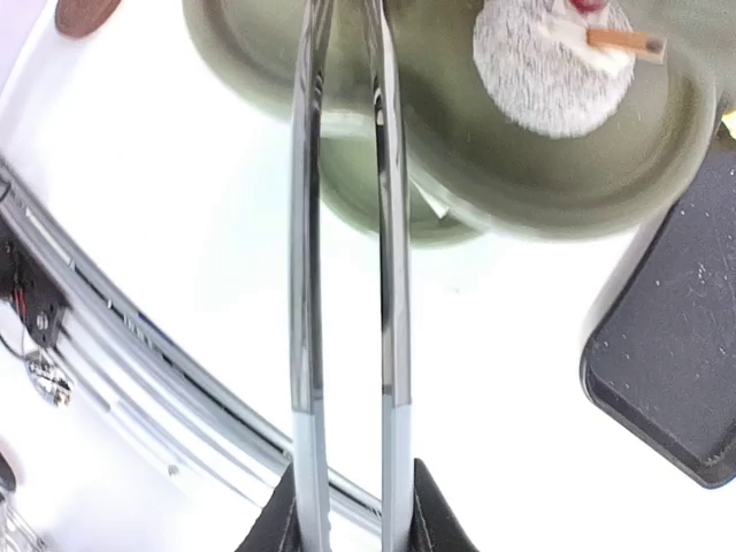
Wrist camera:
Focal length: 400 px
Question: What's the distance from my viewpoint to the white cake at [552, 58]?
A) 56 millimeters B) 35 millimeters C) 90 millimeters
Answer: C)

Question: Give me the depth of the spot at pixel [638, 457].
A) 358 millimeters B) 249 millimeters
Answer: B)

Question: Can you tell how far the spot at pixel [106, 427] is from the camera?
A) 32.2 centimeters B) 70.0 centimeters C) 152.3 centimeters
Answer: A)

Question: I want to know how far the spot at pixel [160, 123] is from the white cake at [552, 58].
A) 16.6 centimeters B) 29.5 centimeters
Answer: B)

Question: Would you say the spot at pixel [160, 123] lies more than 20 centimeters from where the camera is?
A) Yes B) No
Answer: A)

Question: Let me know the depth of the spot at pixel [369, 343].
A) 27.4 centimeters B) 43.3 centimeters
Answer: A)

